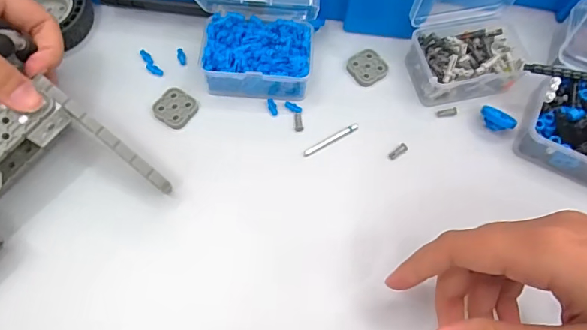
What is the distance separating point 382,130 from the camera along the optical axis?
0.987 ft

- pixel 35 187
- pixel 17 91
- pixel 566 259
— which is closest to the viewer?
pixel 566 259

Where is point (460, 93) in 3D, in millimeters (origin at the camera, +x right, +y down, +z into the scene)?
(117, -50, 309)

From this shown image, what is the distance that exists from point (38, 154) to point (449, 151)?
0.868 feet

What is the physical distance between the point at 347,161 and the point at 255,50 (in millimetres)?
97

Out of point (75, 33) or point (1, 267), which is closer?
point (1, 267)

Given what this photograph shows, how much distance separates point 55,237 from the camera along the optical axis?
26.5 cm

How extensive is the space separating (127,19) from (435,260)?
0.277m

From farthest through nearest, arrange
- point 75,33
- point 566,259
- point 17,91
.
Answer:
1. point 75,33
2. point 17,91
3. point 566,259

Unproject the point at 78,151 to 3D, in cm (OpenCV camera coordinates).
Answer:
(-13.9, -0.9, 28.4)

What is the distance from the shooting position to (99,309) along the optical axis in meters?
0.257

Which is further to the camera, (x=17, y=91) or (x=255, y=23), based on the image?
(x=255, y=23)

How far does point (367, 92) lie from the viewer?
312 millimetres

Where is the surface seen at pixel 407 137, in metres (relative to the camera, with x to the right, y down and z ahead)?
(0.078, -0.019, 0.300)

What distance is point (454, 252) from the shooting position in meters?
0.197

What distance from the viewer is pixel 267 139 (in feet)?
0.978

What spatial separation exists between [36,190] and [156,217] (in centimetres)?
7.7

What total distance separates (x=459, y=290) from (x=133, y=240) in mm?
190

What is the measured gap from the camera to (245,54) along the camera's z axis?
29.3 cm

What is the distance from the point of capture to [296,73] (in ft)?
0.939

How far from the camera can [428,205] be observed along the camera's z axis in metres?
0.287

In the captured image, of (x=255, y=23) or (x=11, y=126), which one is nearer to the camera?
(x=11, y=126)
